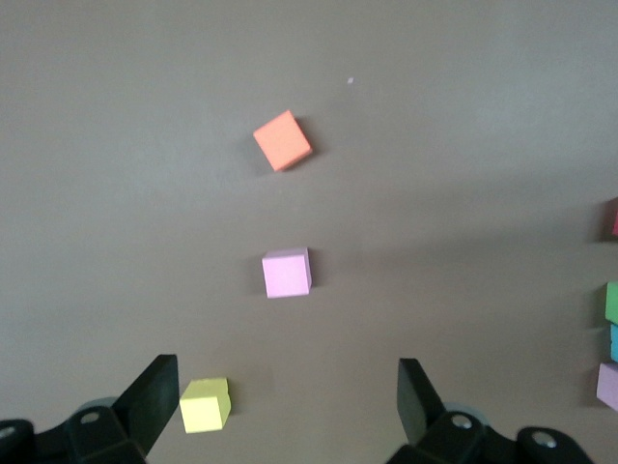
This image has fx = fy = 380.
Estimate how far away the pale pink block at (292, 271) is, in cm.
57.0
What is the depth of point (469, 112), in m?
0.560
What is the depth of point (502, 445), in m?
0.102
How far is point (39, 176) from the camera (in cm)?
60.6
